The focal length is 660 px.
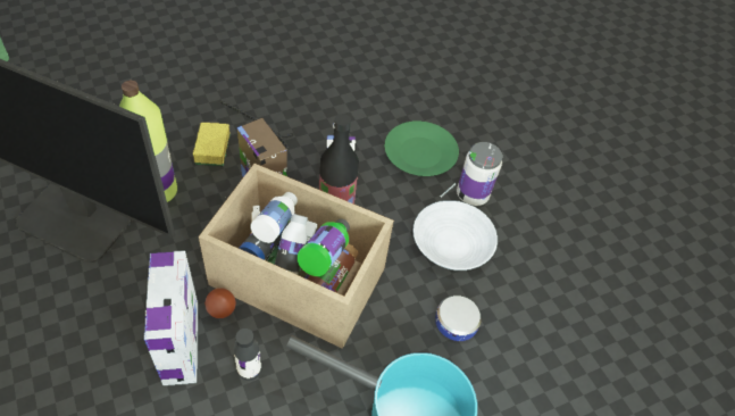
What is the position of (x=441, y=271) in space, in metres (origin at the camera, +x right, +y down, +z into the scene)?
(0.152, 0.131, 1.386)

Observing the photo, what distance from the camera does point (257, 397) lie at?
1.189 meters

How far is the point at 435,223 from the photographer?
1.446 metres

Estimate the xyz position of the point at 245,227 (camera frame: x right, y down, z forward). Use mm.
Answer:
(-252, 41, 1359)

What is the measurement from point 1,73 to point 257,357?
0.653 m

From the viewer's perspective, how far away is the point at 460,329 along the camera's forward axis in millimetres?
1270

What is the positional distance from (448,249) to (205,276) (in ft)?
1.676

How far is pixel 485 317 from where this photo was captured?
52.34 inches

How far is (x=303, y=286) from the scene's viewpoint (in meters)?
1.148

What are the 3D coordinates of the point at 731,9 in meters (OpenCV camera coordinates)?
(1.077, -0.589, 2.031)

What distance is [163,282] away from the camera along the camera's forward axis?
1097 millimetres

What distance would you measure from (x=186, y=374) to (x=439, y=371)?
0.450 metres

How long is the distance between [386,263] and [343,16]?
83.2 cm

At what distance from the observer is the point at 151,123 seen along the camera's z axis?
125.0 cm

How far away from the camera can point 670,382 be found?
1.282 metres

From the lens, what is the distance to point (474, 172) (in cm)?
141.2
